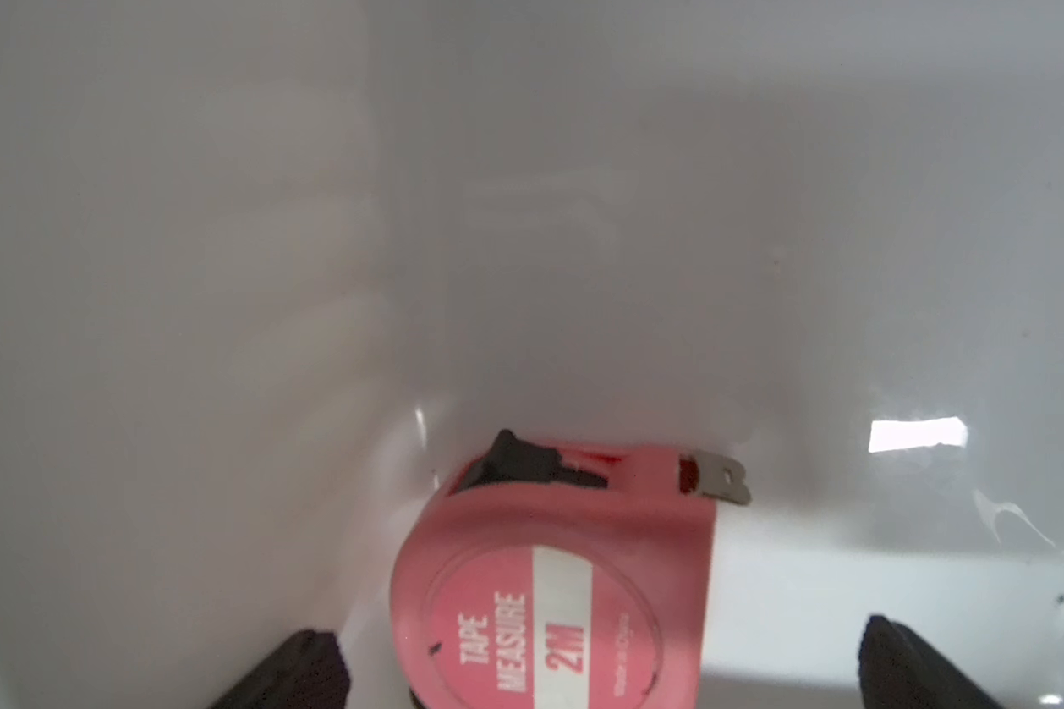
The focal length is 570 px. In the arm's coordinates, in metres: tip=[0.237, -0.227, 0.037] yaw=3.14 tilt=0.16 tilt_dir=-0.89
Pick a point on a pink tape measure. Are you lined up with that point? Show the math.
Pink tape measure: at (557, 553)
Spot straight below the gripper: (605, 641)
Offset right in the image ≈ -0.008 m
Offset up in the image ≈ 0.015 m
Image right, in the arm's axes = (cos(yaw), sin(yaw)) = (cos(3.14), sin(3.14)) = (-1.000, 0.002)
Image up, in the arm's axes = (-sin(yaw), cos(yaw)) = (-0.002, -1.000)
Move = offset right * image right + offset up * image up = -0.008 * (-1.000, 0.002) + 0.015 * (-0.002, -1.000) = (0.008, -0.015) m
New position = tip + move = (0.237, -0.227) + (0.008, -0.015) = (0.245, -0.242) m
Distance to move = sqrt(0.008^2 + (-0.015)^2) = 0.017 m
Lined up (within 0.02 m)? 0.017 < 0.02, so yes
